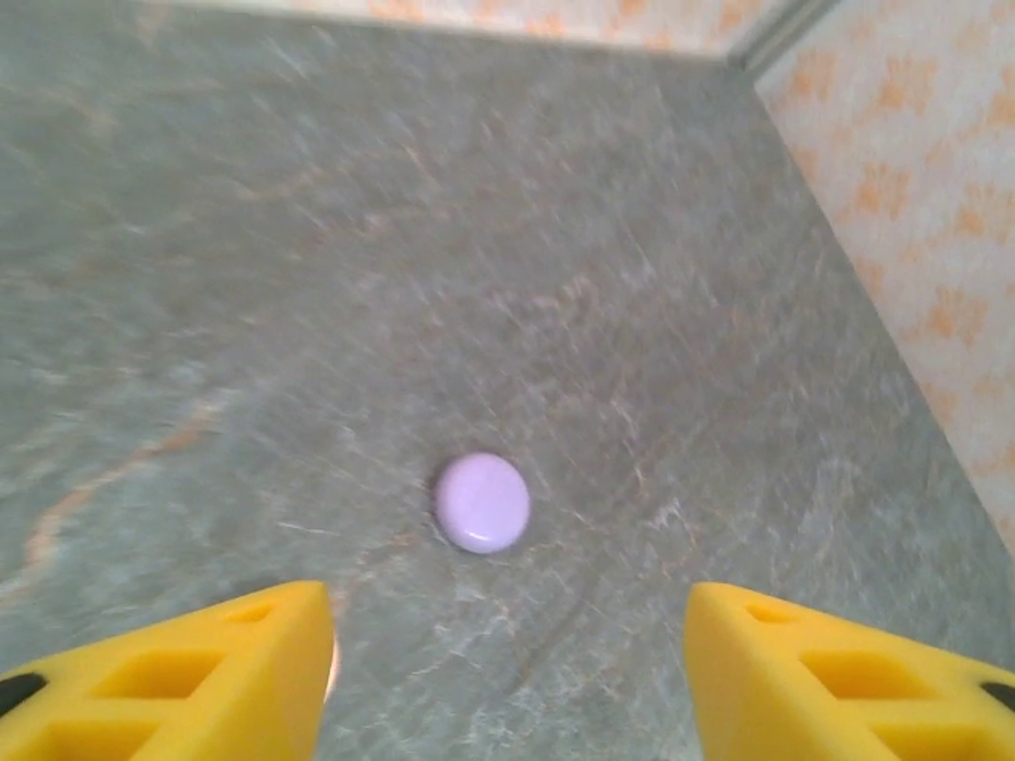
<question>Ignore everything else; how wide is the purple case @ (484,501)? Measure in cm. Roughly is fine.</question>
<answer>5</answer>
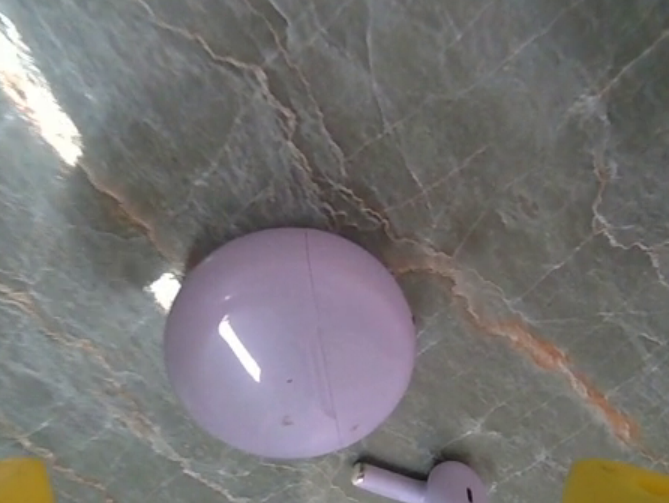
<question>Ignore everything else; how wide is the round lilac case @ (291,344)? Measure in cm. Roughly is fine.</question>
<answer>5</answer>
